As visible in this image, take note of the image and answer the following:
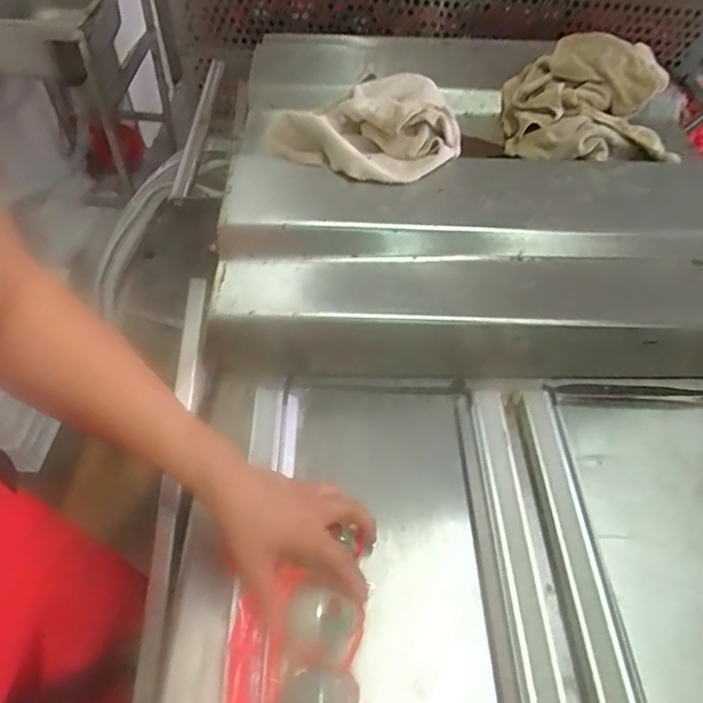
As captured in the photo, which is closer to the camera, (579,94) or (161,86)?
(579,94)

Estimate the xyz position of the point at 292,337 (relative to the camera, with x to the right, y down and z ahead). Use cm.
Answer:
(-6.7, -1.6, 61.6)

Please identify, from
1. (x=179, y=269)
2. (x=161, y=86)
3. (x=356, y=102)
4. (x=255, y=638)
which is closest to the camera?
(x=255, y=638)

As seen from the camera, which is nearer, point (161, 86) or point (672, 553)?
point (672, 553)

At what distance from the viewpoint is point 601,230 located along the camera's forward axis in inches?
24.11

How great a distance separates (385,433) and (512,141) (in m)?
0.431

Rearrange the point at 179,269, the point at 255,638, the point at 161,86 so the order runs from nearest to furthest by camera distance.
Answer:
the point at 255,638
the point at 179,269
the point at 161,86

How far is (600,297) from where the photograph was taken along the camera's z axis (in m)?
0.579

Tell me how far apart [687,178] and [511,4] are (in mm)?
691

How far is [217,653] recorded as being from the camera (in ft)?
1.508

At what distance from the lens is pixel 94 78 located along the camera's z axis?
55.70 inches

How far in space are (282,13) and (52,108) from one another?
49.24 inches

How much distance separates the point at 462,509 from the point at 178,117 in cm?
246.8

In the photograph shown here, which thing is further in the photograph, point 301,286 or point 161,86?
point 161,86

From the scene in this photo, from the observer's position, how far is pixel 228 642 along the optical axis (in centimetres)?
43.0

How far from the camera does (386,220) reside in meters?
0.623

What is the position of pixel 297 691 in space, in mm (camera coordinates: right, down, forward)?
(-41, 262, 415)

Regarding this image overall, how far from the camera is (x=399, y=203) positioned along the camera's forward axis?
64.1 cm

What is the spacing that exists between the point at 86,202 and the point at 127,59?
1.982 feet

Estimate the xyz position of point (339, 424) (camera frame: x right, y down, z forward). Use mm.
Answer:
(-14, 87, 638)

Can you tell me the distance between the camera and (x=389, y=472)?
0.636 m

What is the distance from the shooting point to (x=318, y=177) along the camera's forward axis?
26.64 inches

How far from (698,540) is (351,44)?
904 millimetres
